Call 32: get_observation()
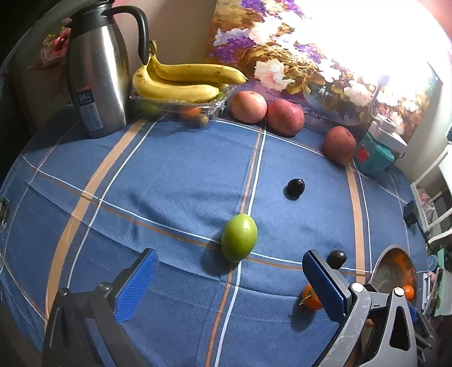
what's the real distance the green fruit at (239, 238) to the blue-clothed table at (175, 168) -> 5.4 inches
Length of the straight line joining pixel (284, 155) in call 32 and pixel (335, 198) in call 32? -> 4.6 inches
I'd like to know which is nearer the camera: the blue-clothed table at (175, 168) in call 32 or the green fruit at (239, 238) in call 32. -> The green fruit
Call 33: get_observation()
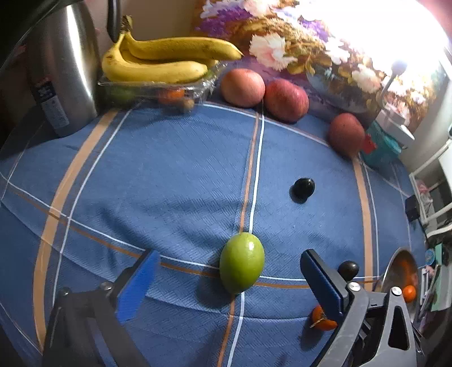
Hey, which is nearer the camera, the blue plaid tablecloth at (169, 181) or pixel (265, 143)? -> The blue plaid tablecloth at (169, 181)
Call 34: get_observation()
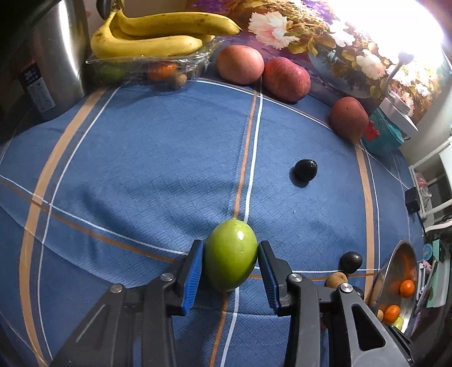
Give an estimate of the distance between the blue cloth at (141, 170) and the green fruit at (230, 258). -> 4.4 inches
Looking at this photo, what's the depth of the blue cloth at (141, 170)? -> 5.7 inches
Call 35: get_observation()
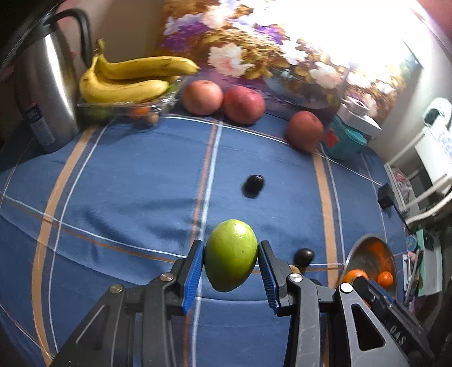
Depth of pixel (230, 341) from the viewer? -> 5.8 inches
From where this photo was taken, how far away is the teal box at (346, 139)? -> 11.3 inches
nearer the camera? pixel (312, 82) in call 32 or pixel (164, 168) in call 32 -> Pixel (164, 168) in call 32
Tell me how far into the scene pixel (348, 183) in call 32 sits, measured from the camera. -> 11.2 inches
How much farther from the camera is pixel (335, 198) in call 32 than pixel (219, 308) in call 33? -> 5.0 inches
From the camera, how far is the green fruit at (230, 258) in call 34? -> 4.2 inches
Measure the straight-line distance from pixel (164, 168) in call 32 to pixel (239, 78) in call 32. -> 7.9 inches
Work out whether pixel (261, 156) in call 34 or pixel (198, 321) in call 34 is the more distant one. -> Pixel (261, 156) in call 34
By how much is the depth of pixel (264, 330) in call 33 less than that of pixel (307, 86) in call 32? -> 6.0 inches
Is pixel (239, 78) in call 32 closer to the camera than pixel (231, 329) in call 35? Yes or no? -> No
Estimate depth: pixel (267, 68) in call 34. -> 7.9 inches
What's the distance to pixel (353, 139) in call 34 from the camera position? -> 9.0 inches
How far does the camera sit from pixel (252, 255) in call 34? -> 4.4 inches
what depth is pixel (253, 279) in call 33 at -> 5.0 inches
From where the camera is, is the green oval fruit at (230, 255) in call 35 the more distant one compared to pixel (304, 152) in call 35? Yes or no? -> No
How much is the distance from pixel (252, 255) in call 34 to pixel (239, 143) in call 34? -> 4.7 inches
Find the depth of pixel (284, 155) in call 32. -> 11.3 inches
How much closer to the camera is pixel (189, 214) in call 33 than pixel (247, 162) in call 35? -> 3.8 inches
